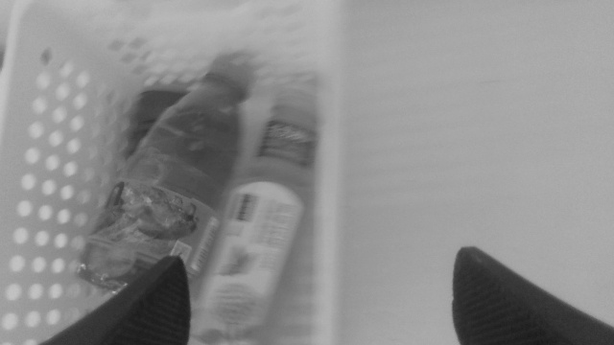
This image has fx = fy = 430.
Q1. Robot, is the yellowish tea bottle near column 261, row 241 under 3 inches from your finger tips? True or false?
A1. false

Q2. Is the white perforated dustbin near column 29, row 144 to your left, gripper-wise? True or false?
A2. true

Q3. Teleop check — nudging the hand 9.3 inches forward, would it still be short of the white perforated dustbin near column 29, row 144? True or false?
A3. false

